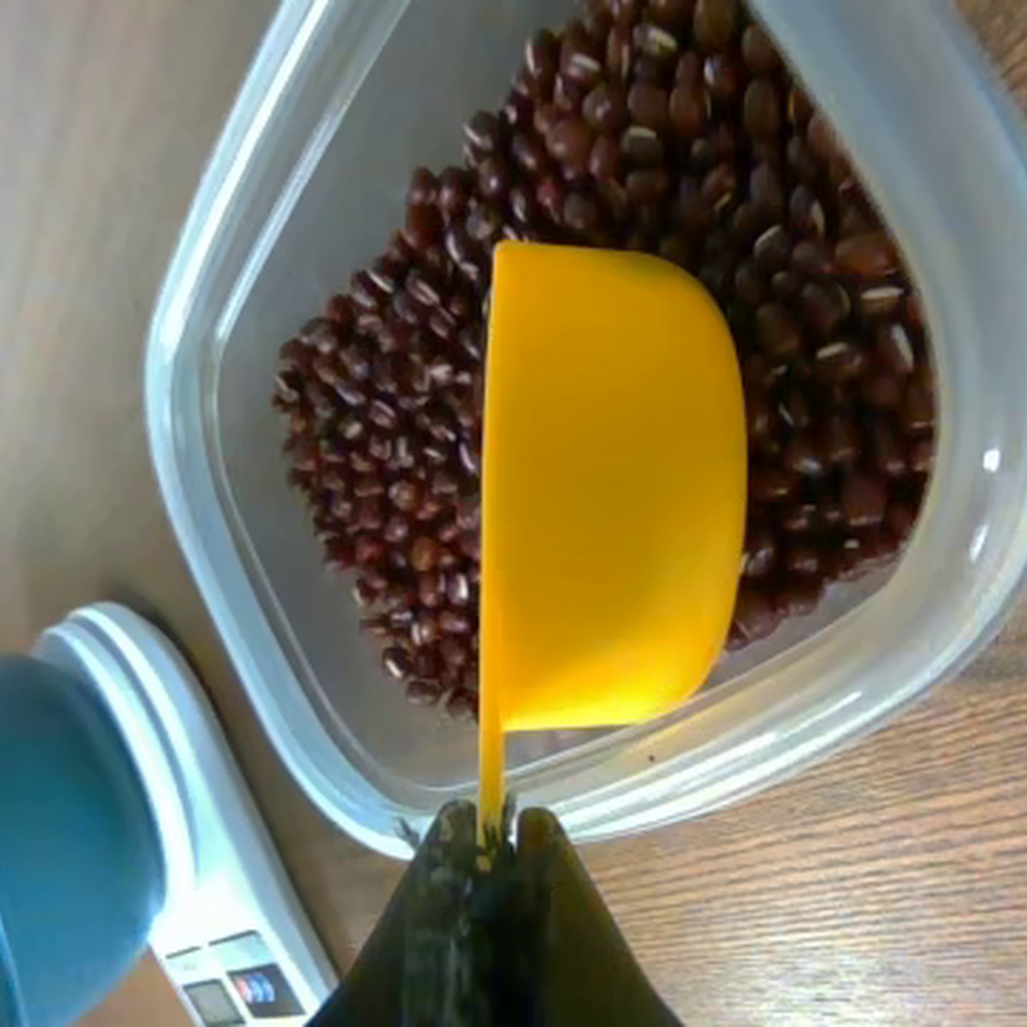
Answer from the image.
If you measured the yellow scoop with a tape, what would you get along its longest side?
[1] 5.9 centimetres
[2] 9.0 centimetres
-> [1] 5.9 centimetres
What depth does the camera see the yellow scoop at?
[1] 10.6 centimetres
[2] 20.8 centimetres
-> [1] 10.6 centimetres
